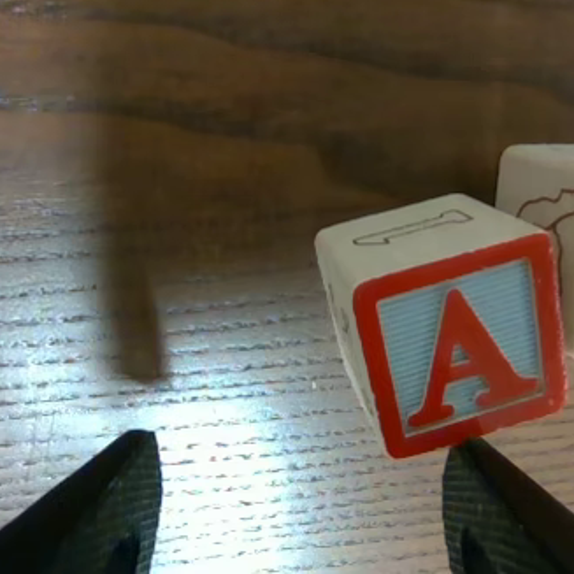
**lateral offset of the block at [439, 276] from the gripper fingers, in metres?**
right by 0.020

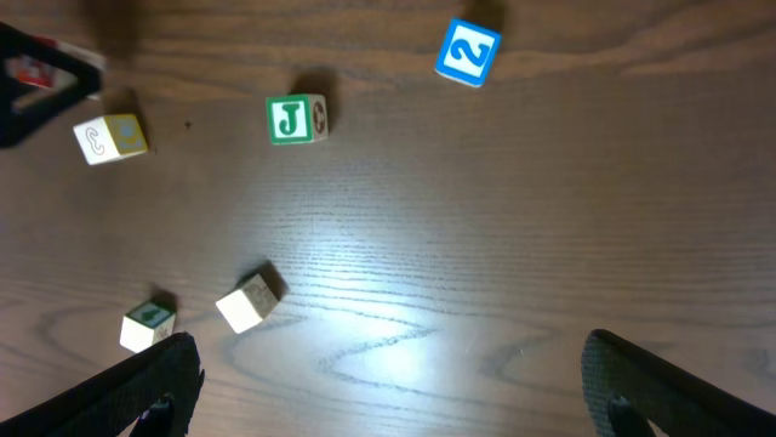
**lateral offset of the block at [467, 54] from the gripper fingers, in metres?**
right by 0.045

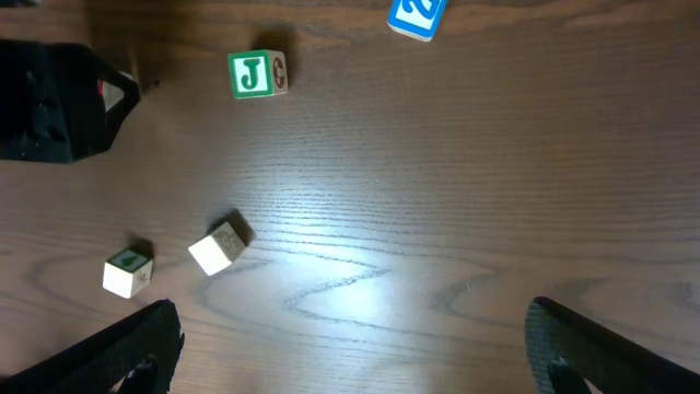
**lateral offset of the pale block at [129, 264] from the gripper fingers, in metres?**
left by 0.205

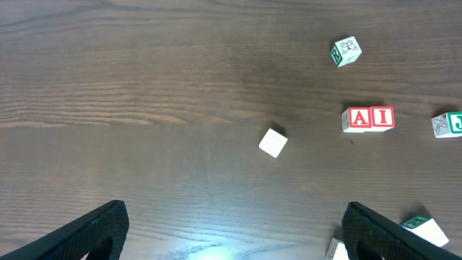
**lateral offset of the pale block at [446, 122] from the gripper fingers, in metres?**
right by 0.291

